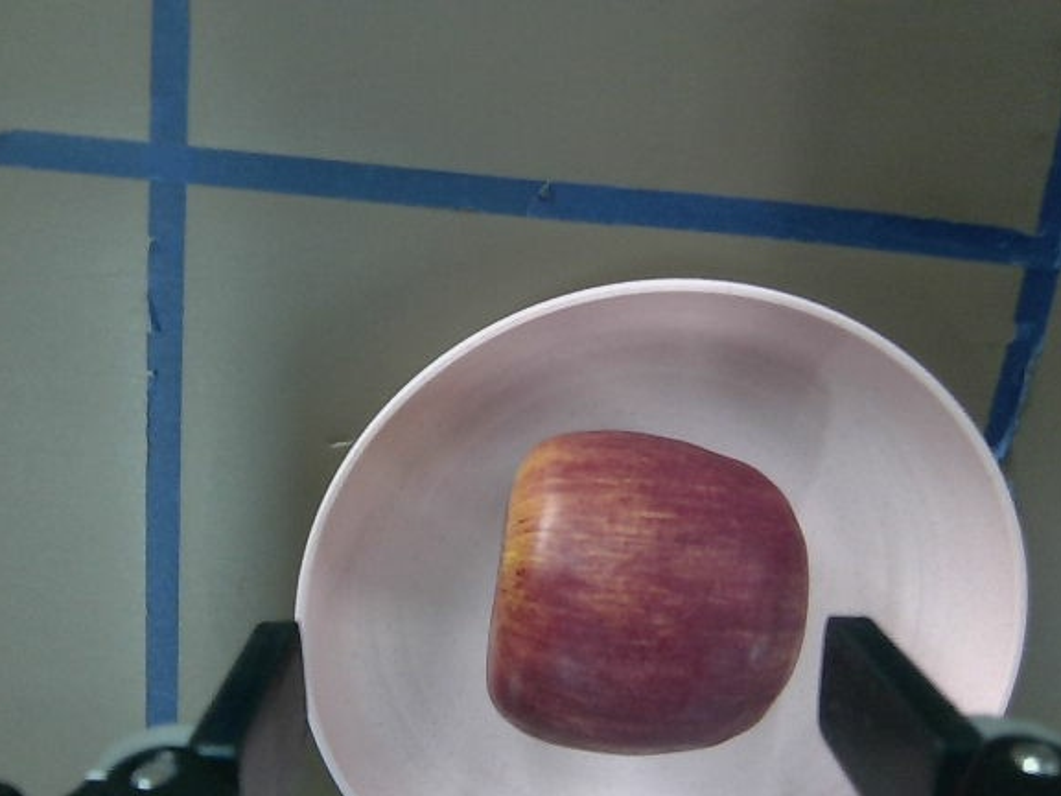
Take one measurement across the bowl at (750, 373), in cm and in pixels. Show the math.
Actual size ≈ 19.0 cm
Opposite edges: (301, 582), (1025, 582)
Size in pixels = 1025 - 301 = 724 px
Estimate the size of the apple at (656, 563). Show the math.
Actual size ≈ 6.9 cm
Opposite edges: (628, 752), (675, 440)
Size in pixels = √((675 - 628)² + (752 - 440)²) = 316 px
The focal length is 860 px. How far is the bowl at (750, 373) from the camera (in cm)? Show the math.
Depth = focal length · actual size / size in pixels = 860 · 19.0 / 724 = 22.6 cm
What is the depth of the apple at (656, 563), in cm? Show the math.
Depth = focal length · actual size / size in pixels = 860 · 6.9 / 316 = 18.8 cm
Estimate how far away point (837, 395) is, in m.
0.227
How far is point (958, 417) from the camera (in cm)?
21.4
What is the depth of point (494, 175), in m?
0.227
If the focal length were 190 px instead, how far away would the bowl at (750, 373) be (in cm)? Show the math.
Depth = focal length · actual size / size in pixels = 190 · 19.0 / 724 = 5.0 cm
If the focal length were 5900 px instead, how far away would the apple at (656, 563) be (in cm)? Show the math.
Depth = focal length · actual size / size in pixels = 5900 · 6.9 / 316 = 128.8 cm
